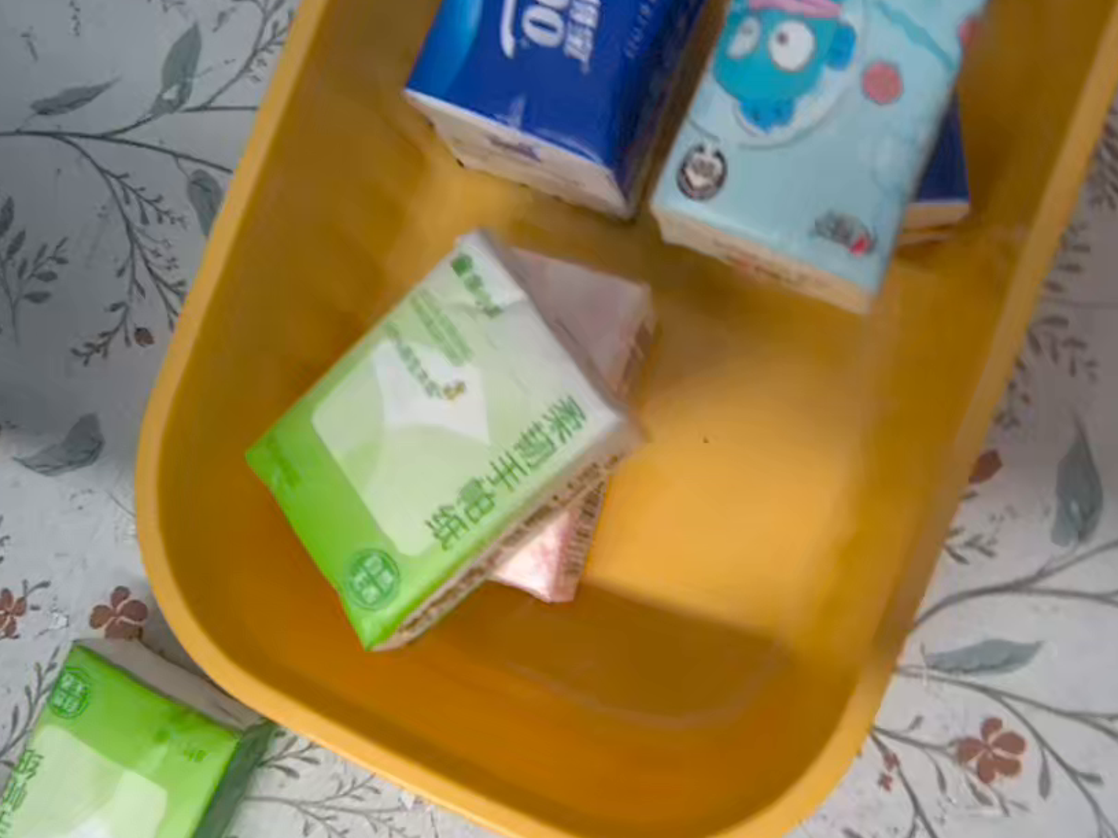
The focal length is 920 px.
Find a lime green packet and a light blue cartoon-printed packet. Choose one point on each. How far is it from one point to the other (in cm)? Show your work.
Lime green packet: pixel (458, 423), depth ≈ 19.6 cm
Light blue cartoon-printed packet: pixel (797, 161), depth ≈ 19.3 cm
Gap across the image ≈ 8.7 cm
Depth gap = 19.6 − 19.3 = 0.3 cm
Total distance = √(gap across the image² + depth gap²) = √(8.7² + 0.3²) = 8.7 cm
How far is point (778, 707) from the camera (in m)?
0.236
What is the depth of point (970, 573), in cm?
24.3
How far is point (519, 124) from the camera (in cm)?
20.0
